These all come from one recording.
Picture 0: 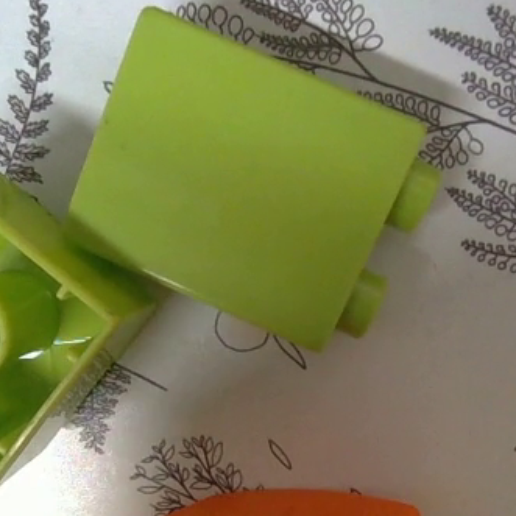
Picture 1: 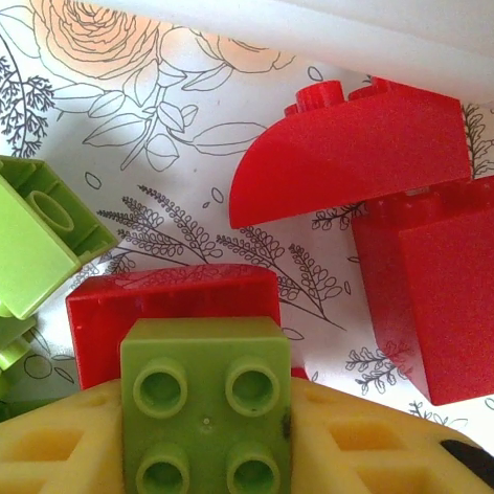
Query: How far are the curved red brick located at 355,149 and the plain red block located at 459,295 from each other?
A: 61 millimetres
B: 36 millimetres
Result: B
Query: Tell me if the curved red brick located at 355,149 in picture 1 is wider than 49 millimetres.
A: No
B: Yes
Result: A
